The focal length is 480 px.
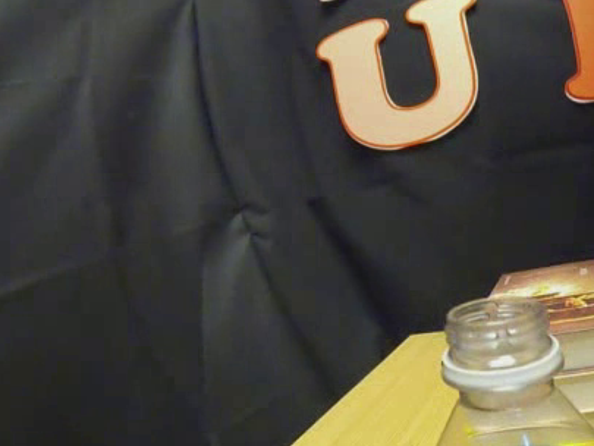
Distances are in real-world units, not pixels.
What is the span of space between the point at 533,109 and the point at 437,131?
16.8 centimetres

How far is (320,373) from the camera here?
0.931 metres

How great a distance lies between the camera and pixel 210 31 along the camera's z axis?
101.7cm

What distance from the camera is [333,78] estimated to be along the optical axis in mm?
879

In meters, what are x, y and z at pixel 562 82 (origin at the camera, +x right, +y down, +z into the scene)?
(0.372, -0.263, 0.612)

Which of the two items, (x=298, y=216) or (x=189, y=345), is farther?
(x=298, y=216)

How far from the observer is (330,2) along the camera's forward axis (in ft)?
2.877

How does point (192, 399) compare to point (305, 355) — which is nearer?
point (192, 399)

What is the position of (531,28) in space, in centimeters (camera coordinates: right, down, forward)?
(32.3, -37.2, 63.2)

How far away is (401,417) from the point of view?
0.503 metres

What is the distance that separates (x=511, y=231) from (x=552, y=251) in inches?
3.08

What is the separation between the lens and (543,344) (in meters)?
0.097

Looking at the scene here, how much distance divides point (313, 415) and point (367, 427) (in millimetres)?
410

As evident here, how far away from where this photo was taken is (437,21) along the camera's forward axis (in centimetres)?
73.2

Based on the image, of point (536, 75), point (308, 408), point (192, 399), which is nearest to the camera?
point (536, 75)

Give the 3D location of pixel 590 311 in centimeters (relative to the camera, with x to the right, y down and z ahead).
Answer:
(24.7, 8.3, 33.4)

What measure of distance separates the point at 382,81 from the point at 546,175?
1.161 feet

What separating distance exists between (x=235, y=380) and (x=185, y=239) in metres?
0.298

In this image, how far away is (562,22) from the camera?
59.8cm

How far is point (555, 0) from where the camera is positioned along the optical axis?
601 mm

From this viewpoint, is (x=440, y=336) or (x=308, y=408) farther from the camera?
(x=308, y=408)

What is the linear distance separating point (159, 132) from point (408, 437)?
763 millimetres

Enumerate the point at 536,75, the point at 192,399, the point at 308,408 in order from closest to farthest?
1. the point at 536,75
2. the point at 192,399
3. the point at 308,408
